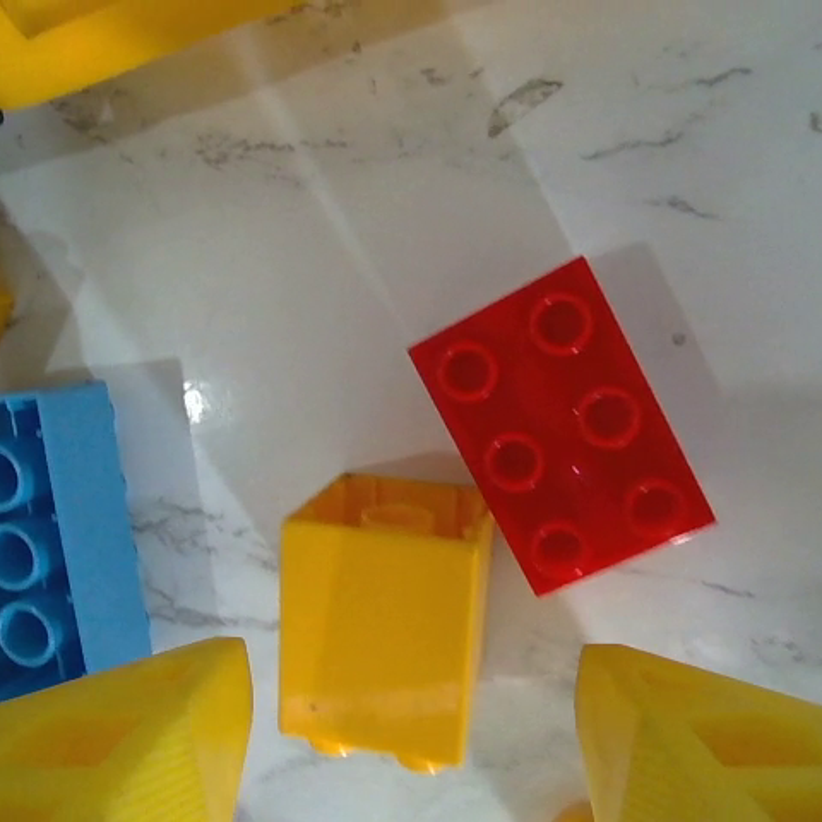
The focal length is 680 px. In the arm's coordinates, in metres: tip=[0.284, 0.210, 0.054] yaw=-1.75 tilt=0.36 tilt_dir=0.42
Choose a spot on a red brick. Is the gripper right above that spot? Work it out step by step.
Red brick: pixel (560, 451)
Spot straight below the gripper: (431, 638)
Gap right in the image: about 0.019 m
Gap up in the image: about 0.029 m
Image right, in the arm's axes = (cos(yaw), sin(yaw)) = (cos(-1.75), sin(-1.75)) = (-0.178, -0.984)
Image up, in the arm's axes = (-sin(yaw), cos(yaw)) = (0.984, -0.178)
Move = gap right * image right + gap up * image up = 0.019 * (-0.178, -0.984) + 0.029 * (0.984, -0.178) = (0.025, -0.024) m
Target = tip + move = (0.284, 0.210) + (0.025, -0.024) = (0.309, 0.186) m
Distance to move = sqrt(0.025^2 + (-0.024)^2) = 0.035 m
Lined up (within 0.02 m)? 0.035 >= 0.02, so no
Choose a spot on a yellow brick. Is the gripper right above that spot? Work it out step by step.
Yellow brick: pixel (387, 617)
Spot straight below the gripper: (431, 638)
Gap right in the image: about -0.007 m
Gap up in the image: about 0.003 m
Image right, in the arm's axes = (cos(yaw), sin(yaw)) = (cos(-1.75), sin(-1.75)) = (-0.178, -0.984)
Image up, in the arm's axes = (-sin(yaw), cos(yaw)) = (0.984, -0.178)
Move = gap right * image right + gap up * image up = -0.007 * (-0.178, -0.984) + 0.003 * (0.984, -0.178) = (0.004, 0.006) m
Target = tip + move = (0.284, 0.210) + (0.004, 0.006) = (0.288, 0.216) m
Distance to move = sqrt(0.004^2 + 0.006^2) = 0.007 m
Lined up (within 0.02 m)? 0.007 < 0.02, so yes
